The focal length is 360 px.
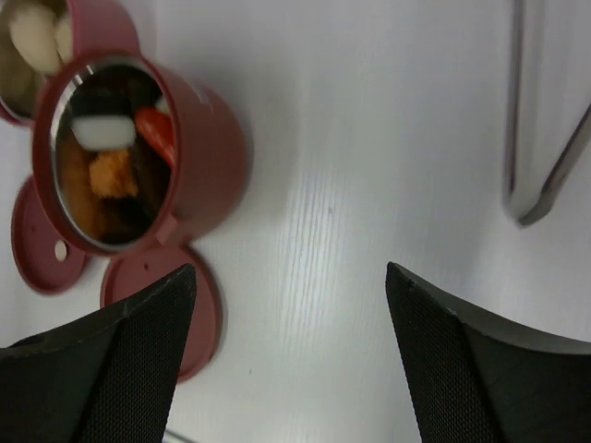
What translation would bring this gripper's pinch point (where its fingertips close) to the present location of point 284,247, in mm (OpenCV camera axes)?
(-5, 0, 148)

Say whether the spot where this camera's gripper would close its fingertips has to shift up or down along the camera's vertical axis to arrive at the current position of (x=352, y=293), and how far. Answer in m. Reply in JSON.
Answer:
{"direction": "down", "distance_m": 0.034}

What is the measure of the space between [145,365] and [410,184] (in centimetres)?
20.9

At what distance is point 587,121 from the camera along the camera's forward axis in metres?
0.210

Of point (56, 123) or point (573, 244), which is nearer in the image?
point (573, 244)

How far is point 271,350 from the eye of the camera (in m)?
0.309

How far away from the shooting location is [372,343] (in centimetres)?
27.3

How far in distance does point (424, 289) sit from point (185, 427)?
338 mm

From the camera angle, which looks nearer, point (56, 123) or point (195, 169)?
point (195, 169)

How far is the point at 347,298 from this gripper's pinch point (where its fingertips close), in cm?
14.2

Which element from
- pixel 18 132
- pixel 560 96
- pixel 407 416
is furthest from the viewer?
pixel 18 132

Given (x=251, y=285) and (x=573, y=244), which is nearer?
(x=573, y=244)

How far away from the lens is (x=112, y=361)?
8.2 cm

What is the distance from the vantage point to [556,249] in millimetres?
222

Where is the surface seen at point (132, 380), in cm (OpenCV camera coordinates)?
(-4.1, 4.1, 9.2)

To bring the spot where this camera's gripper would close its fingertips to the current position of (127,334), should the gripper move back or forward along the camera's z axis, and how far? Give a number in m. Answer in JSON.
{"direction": "back", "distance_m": 0.059}

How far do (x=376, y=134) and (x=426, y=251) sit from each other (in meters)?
0.091

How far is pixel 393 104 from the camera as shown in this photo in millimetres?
255

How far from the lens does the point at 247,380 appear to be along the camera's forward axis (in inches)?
12.64

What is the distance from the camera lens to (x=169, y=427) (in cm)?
36.4

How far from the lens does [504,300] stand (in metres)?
0.235

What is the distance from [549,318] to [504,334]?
19.1cm

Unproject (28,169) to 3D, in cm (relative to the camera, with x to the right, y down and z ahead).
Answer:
(-31.8, -6.4, 42.7)

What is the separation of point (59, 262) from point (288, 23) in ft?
1.150

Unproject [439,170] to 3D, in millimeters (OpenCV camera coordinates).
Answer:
(99, -36, 246)

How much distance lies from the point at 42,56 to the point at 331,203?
0.309 m

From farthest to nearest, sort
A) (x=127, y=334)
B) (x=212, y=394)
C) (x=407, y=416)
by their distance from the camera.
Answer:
(x=212, y=394)
(x=407, y=416)
(x=127, y=334)
